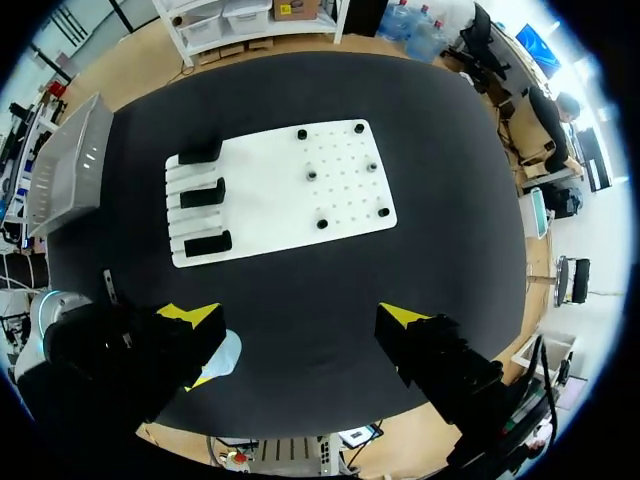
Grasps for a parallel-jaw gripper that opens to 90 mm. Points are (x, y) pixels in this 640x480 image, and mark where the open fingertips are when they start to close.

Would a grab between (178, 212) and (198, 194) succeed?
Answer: No

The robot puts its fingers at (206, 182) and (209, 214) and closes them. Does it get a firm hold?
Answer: Yes

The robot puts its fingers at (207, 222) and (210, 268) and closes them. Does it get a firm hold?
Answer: Yes

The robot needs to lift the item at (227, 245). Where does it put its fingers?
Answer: [[211, 227], [216, 262]]

